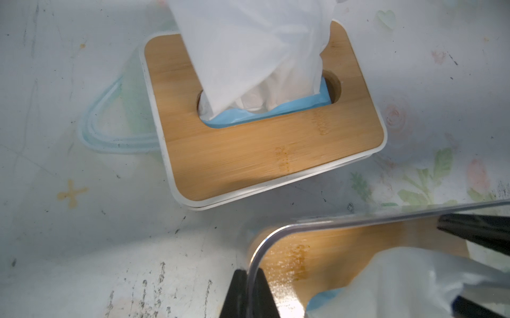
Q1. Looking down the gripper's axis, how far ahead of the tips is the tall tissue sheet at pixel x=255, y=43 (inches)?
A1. 0.5 in

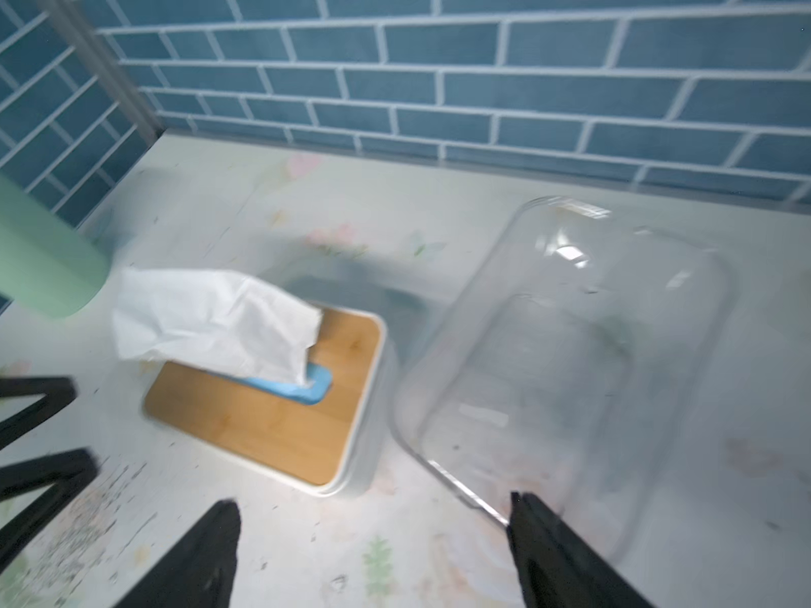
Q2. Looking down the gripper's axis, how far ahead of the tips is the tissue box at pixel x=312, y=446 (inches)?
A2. 4.0 in

